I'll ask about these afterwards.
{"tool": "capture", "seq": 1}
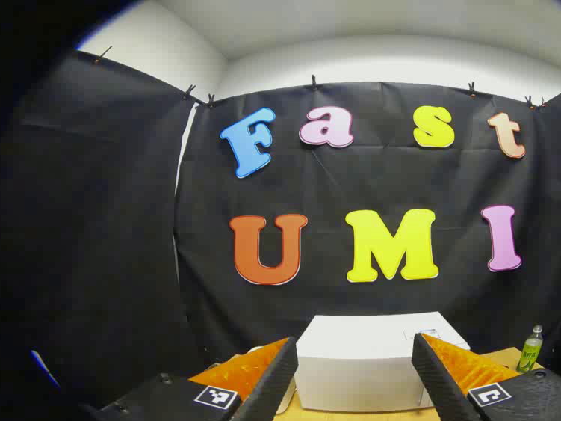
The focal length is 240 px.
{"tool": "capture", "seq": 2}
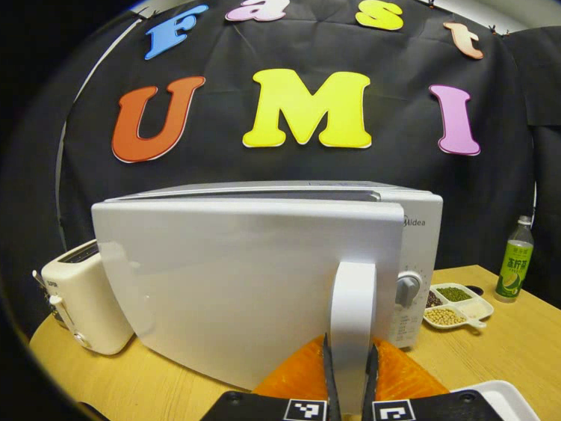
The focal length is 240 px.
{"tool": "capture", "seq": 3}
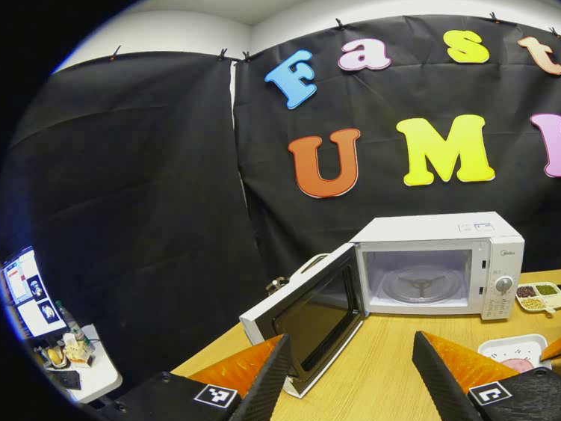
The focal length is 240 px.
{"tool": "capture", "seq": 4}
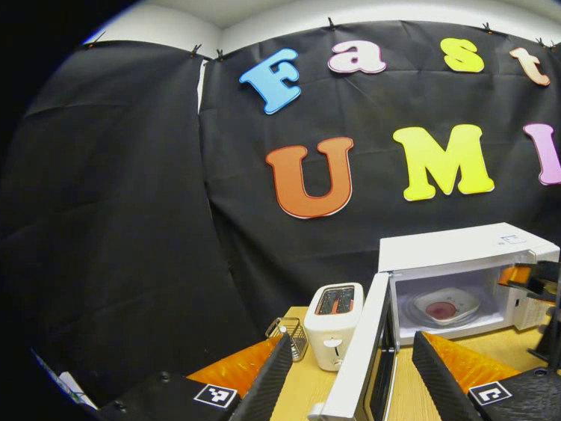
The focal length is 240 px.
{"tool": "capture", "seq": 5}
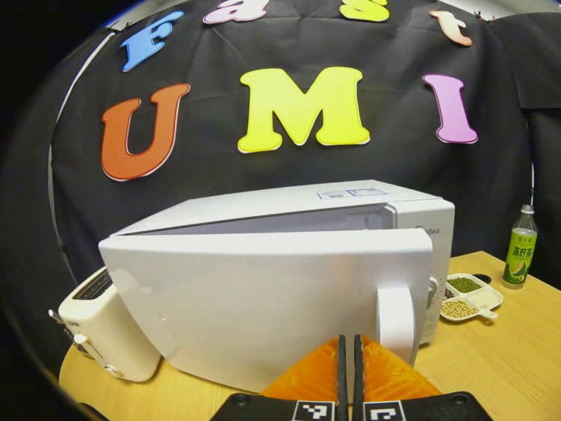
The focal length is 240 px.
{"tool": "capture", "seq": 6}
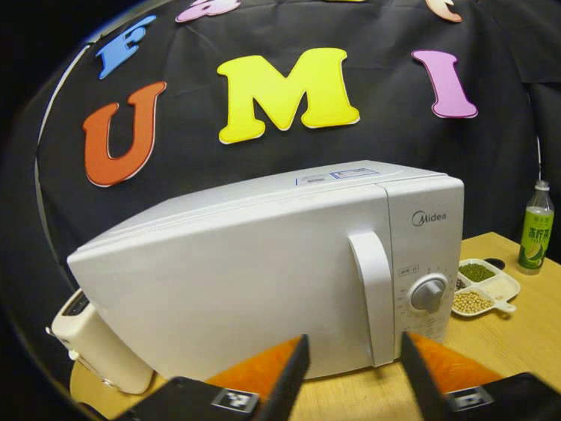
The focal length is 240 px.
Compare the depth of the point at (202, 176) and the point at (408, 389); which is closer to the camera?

The point at (408, 389)

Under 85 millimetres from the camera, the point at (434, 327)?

No

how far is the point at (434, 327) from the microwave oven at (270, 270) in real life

205 millimetres

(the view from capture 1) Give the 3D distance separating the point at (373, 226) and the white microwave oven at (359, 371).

605 millimetres

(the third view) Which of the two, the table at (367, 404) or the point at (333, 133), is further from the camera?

The point at (333, 133)

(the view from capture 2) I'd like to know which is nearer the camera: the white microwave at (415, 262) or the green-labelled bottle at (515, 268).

The white microwave

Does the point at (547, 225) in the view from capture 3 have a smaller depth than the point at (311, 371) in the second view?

No

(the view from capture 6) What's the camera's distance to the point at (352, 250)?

174 millimetres

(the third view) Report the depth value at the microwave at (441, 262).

561 millimetres

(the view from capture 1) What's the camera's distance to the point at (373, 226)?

844 millimetres

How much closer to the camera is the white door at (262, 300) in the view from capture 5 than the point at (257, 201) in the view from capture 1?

826 millimetres

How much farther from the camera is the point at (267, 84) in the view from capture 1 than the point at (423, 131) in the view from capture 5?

575 millimetres

